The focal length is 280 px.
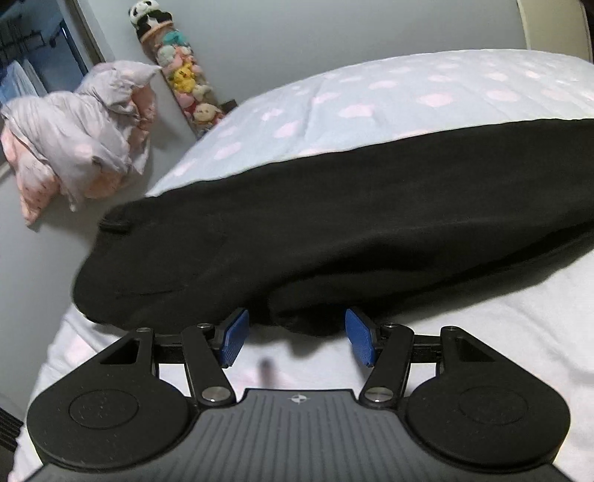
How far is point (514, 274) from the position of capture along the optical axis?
15.5 cm

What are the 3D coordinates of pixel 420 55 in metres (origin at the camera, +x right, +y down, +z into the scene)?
(0.442, -0.687, 0.751)

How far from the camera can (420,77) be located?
1.757ft

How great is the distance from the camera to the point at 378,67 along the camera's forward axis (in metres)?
0.728

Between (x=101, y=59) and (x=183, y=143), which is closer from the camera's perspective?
(x=101, y=59)

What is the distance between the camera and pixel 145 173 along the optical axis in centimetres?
137.7

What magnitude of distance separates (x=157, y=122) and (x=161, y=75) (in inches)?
15.79

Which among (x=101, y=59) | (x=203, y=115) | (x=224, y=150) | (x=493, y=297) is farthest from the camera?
(x=203, y=115)

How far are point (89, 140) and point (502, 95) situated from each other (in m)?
1.182

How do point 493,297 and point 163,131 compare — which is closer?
point 493,297

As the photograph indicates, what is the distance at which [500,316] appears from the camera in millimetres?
142

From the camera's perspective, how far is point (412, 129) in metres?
0.347

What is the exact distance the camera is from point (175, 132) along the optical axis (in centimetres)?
164.1

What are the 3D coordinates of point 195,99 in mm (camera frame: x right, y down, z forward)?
(-696, -999, 1611)

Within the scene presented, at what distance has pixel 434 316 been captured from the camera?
0.163 metres

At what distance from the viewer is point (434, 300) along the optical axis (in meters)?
0.169

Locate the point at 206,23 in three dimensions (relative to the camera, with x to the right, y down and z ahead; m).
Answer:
(-0.605, -1.499, 1.334)

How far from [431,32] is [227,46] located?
134.3cm

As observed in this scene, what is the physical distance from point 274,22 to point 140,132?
3.519 feet

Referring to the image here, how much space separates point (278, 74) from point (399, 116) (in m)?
1.555

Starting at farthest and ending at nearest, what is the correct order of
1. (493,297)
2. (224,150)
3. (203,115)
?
(203,115) → (224,150) → (493,297)

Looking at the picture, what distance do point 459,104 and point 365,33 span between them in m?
1.443

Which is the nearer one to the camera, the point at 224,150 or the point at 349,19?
the point at 224,150
